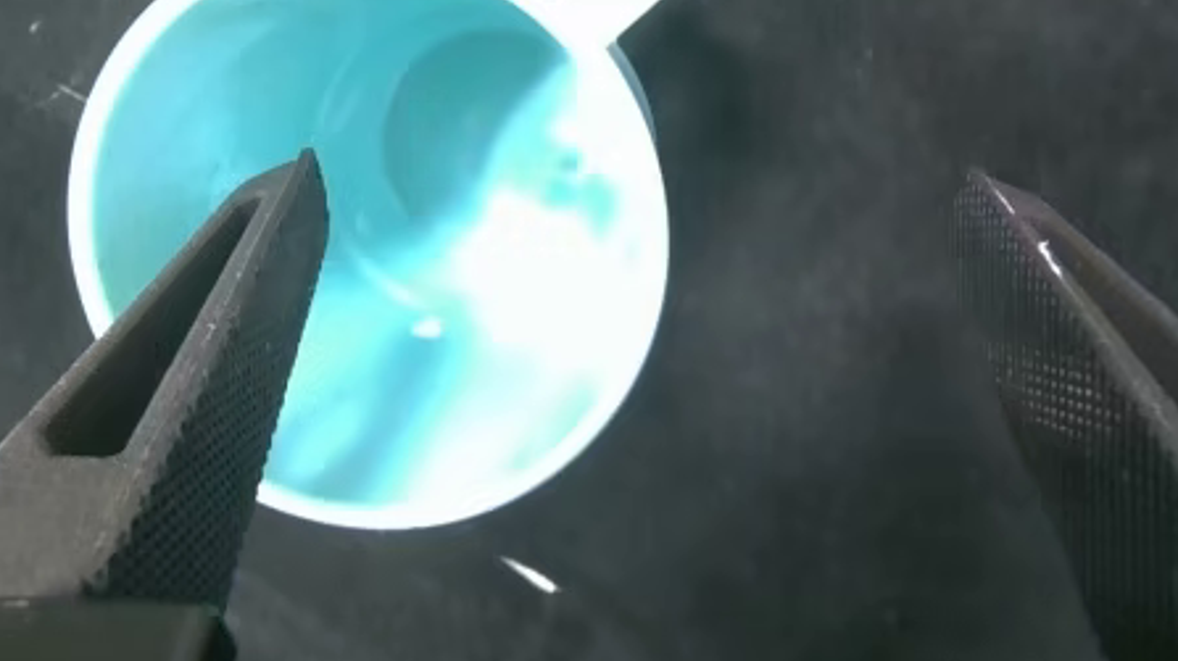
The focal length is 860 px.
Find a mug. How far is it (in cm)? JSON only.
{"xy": [504, 125], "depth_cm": 19.5}
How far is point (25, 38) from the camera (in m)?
0.204
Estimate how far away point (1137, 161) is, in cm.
18.4
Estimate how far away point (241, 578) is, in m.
0.232
